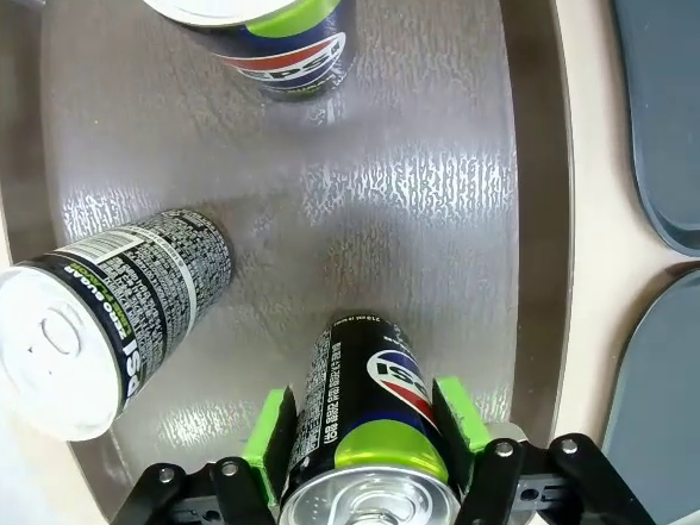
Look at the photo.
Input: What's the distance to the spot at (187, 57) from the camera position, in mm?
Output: Approximately 182 millimetres.
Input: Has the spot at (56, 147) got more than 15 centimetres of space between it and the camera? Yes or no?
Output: Yes
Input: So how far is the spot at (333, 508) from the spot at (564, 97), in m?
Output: It comes to 0.183 metres.
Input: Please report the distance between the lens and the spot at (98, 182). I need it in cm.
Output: Looks like 19.7 centimetres.
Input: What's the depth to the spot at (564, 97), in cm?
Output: Estimated at 16.6 centimetres.
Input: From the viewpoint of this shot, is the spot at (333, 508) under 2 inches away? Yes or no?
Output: No
